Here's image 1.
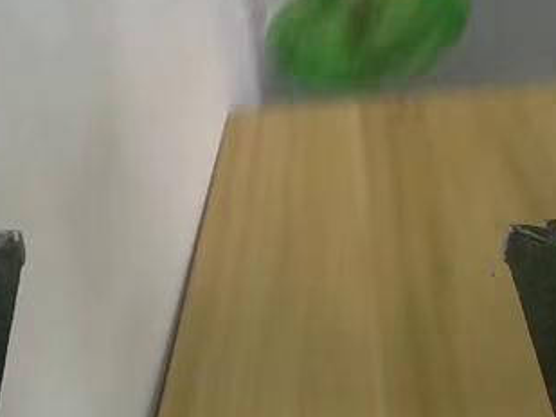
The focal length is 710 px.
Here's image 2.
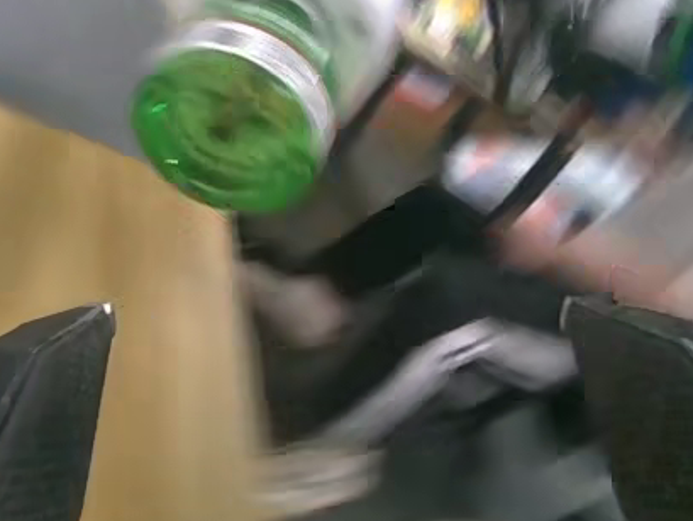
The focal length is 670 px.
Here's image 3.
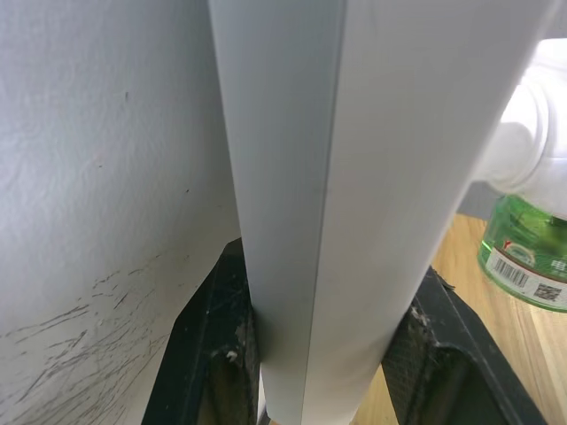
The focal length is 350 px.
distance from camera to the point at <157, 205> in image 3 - 79 mm
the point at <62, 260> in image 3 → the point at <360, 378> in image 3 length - 67 mm
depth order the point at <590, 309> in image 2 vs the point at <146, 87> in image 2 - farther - The point at <146, 87> in image 2
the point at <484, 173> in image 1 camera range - 440 mm
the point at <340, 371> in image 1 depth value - 325 mm
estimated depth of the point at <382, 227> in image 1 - 407 mm
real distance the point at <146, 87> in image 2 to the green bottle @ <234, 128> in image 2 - 21 mm
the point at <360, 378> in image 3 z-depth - 79 mm
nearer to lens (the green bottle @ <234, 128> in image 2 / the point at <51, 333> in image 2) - The point at <51, 333> in image 2
